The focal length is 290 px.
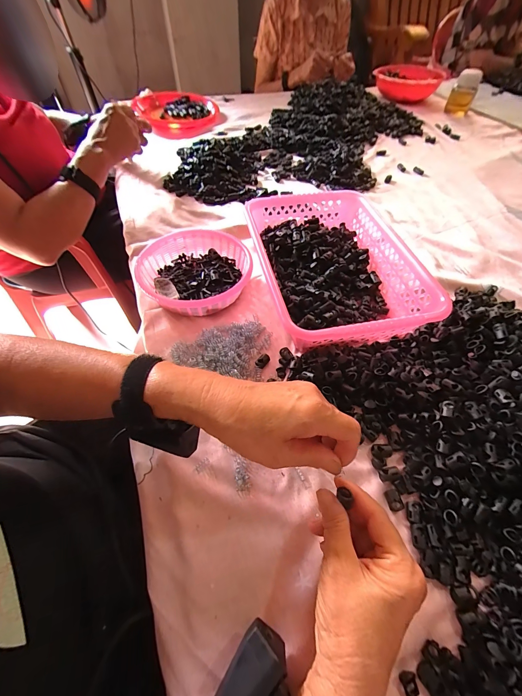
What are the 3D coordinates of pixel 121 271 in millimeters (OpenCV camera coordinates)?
(-345, -188, 707)

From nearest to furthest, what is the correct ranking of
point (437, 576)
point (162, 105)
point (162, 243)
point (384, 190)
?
point (437, 576) < point (162, 243) < point (384, 190) < point (162, 105)

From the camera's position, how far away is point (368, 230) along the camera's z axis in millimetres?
485

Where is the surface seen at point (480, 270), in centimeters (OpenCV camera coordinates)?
(38.1, -13.4, 49.8)

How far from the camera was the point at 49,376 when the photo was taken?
241 millimetres

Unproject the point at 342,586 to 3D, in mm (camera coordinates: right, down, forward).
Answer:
(57, 166, 200)

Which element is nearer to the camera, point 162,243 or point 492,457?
point 492,457

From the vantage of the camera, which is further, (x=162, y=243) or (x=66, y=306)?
(x=66, y=306)

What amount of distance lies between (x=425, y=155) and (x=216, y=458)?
0.948m

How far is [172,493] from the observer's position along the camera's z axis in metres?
0.296

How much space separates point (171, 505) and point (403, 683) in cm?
23.3

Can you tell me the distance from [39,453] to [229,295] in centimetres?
30.1

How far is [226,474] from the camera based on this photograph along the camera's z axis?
30.4 cm

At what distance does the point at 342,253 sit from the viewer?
48.4 cm

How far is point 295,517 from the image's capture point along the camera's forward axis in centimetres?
27.9

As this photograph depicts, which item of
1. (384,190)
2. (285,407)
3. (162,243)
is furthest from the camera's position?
(384,190)

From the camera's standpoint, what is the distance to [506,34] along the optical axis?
1239 millimetres

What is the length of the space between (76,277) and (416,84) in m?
1.262

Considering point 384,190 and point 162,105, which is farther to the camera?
point 162,105

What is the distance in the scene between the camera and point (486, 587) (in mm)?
251

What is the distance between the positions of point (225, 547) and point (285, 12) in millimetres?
1662

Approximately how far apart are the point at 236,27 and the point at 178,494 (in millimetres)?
2627

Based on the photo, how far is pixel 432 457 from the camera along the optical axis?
0.985 feet
